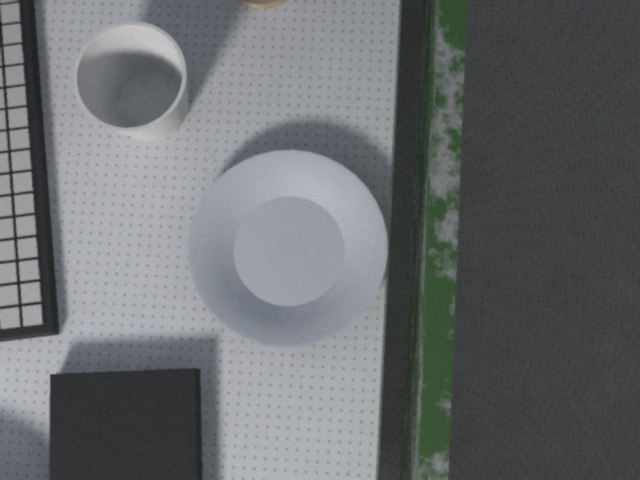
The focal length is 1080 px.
3D distance between the spot at pixel (266, 386) and the plate @ (287, 249) (inches)	4.5
depth at the plate @ (287, 249) (inches)	35.6
camera-nearest of the spot at pixel (217, 180) and the spot at pixel (394, 296)	spot at pixel (217, 180)
the spot at pixel (266, 386) camera range (inches)	35.1
the spot at pixel (393, 351)–the spot at pixel (217, 180) distance (inches)	28.9
farther target (the spot at pixel (393, 351), the spot at pixel (37, 187))	spot at pixel (393, 351)
straight-line distance the spot at pixel (394, 296) to the spot at pixel (93, 414) (inches)	30.5
the spot at pixel (93, 414) camera range (inches)	34.4
